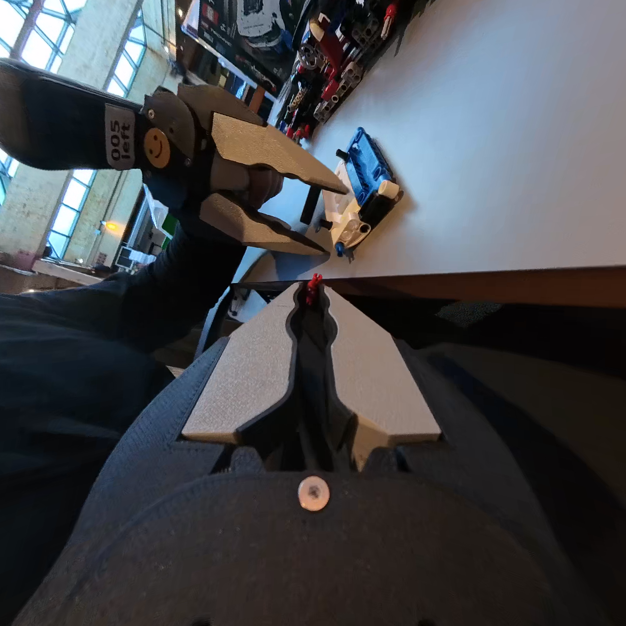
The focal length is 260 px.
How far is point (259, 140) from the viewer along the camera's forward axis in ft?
0.552

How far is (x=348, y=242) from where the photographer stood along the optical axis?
6.42 inches

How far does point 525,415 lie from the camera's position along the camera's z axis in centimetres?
9.1

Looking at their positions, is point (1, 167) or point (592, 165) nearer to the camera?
point (592, 165)

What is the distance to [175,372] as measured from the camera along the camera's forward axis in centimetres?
93.8

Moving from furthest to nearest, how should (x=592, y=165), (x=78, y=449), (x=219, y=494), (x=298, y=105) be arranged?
(x=298, y=105) > (x=78, y=449) > (x=592, y=165) > (x=219, y=494)

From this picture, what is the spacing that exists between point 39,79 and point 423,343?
22.4 cm

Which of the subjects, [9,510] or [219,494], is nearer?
[219,494]

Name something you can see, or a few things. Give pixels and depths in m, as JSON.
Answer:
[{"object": "tiny red pin", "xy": [312, 291], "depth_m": 0.145}]

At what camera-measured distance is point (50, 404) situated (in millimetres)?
241

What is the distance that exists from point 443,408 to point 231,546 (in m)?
0.057

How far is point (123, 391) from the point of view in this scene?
290 millimetres

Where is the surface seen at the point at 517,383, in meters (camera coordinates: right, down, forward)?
(0.074, 0.026, 0.095)

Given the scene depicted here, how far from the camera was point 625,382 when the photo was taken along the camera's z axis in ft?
0.247

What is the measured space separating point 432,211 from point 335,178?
7.3 cm

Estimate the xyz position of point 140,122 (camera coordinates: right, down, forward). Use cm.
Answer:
(-12.7, -14.0, 19.3)

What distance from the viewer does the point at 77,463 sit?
0.719ft
